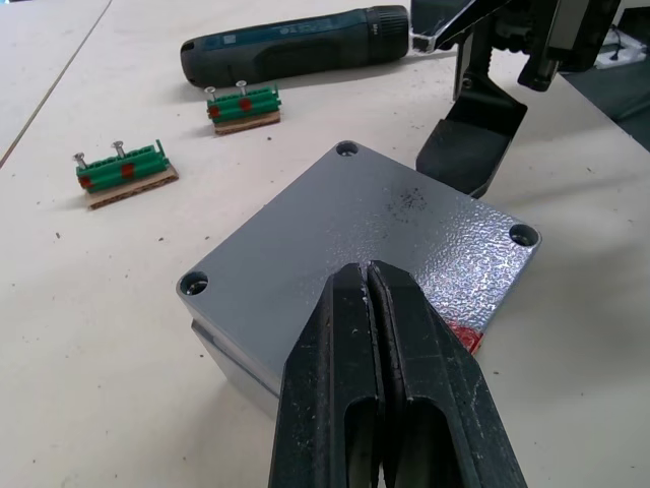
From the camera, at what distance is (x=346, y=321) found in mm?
72

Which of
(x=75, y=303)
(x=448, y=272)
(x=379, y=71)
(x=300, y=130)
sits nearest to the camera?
(x=448, y=272)

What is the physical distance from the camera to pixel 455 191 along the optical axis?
125 millimetres

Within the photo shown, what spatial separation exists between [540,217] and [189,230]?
0.177 m

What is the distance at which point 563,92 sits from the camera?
27.7cm

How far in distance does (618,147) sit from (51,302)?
312 mm

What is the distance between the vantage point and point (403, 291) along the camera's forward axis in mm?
83

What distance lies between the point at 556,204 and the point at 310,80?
0.193 metres

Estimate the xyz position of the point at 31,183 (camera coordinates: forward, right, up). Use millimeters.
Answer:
(239, -177, 35)

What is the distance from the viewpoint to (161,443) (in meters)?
0.138

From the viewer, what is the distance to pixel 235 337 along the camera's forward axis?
0.099 metres

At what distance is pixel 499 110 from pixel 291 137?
0.132m

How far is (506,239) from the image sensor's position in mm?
114

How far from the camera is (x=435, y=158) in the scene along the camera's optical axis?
0.506ft

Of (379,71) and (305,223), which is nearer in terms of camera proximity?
(305,223)

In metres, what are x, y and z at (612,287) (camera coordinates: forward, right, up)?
(0.169, 0.122, -0.019)

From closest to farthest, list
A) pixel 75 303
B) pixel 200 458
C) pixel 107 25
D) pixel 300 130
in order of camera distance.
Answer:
pixel 200 458 < pixel 75 303 < pixel 300 130 < pixel 107 25

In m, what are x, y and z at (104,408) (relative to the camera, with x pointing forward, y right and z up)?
(0.147, -0.082, -0.062)

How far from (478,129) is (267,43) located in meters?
0.190

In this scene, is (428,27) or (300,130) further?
(300,130)

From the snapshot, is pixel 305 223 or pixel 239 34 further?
pixel 239 34

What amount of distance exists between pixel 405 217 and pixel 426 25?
0.184 feet

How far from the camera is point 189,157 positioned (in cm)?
24.7
